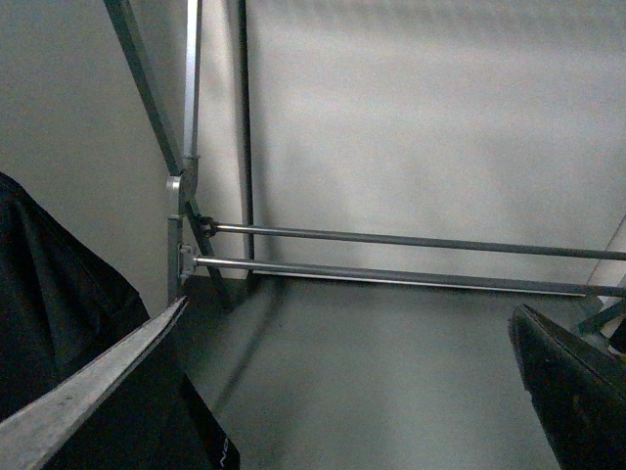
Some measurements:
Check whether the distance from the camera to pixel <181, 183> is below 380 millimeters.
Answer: No
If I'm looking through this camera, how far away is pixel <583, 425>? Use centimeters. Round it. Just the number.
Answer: 8
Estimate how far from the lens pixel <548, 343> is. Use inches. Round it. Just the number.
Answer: 3
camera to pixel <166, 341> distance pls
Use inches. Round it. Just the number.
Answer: 3
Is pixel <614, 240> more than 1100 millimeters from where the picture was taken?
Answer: Yes
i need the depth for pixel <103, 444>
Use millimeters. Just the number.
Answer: 65
